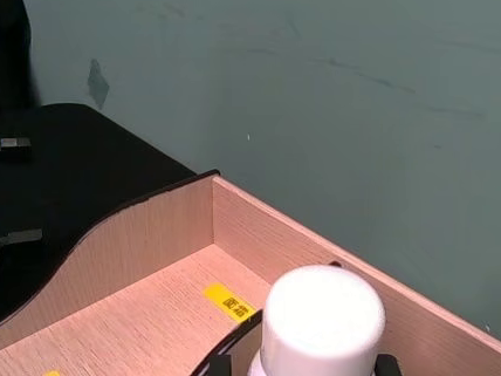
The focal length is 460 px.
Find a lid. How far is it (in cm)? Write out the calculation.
Position in the image: (324, 316)
Edge pixels: (264, 320), (377, 348)
Size in the image = √((377 - 264)² + (348 - 320)²) = 116 px
Real size ≈ 3.1 cm
Distance = focal length × real size / size in the image = 460 × 3.1 / 116 = 12.3 cm
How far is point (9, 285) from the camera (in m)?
0.40
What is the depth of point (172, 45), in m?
0.53
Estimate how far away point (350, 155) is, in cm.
40.5
